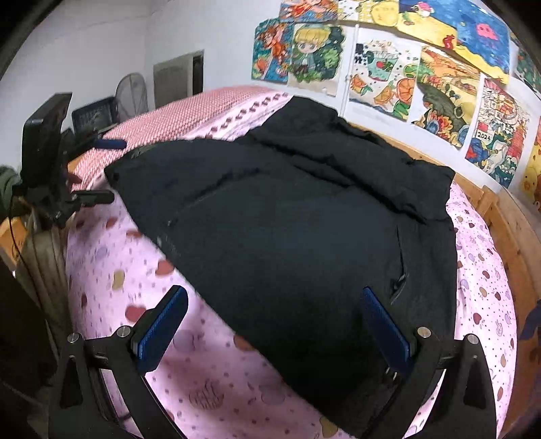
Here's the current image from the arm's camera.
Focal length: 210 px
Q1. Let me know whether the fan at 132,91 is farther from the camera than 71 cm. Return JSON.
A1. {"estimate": true}

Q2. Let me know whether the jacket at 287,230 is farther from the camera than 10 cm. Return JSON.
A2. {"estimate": true}

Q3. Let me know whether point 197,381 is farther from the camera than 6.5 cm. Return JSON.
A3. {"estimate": true}

